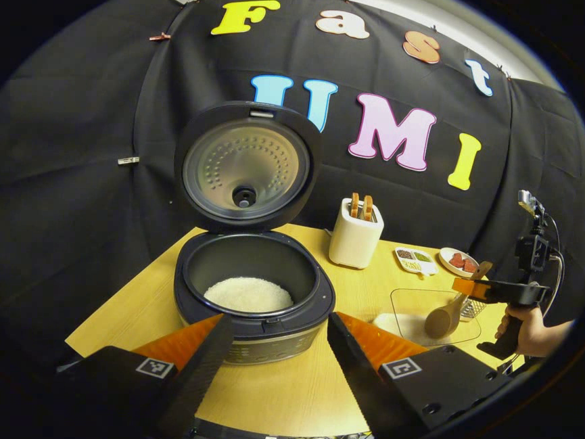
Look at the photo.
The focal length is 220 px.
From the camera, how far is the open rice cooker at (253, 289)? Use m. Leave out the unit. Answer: 0.387
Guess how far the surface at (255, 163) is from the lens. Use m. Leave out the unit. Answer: 0.325
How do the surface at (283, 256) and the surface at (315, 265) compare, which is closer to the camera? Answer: surface at (315, 265)
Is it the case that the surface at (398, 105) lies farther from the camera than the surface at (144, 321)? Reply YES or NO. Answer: YES
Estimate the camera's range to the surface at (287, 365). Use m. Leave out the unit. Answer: 0.280
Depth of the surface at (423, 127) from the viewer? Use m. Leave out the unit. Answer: 0.708
